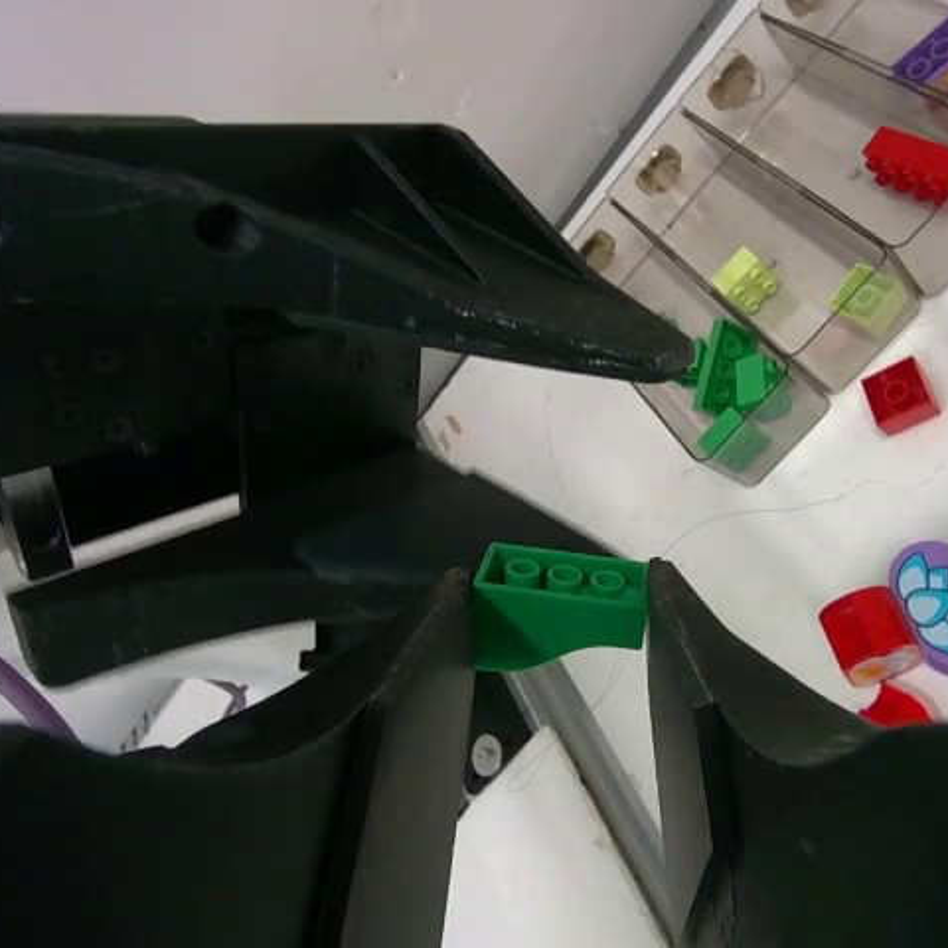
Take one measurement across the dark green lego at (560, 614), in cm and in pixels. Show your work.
Real size ≈ 2.0 cm
Edges: (560, 552), (560, 658)
Size in the image = 658 - 552 = 106 px
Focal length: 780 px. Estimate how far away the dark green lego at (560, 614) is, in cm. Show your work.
Depth = focal length · real size / size in the image = 780 · 2.0 / 106 = 14.7 cm
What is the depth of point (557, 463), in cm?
62.2
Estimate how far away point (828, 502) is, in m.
0.462
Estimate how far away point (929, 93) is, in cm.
42.7
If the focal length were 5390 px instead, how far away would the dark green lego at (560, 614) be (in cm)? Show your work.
Depth = focal length · real size / size in the image = 5390 · 2.0 / 106 = 101.7 cm
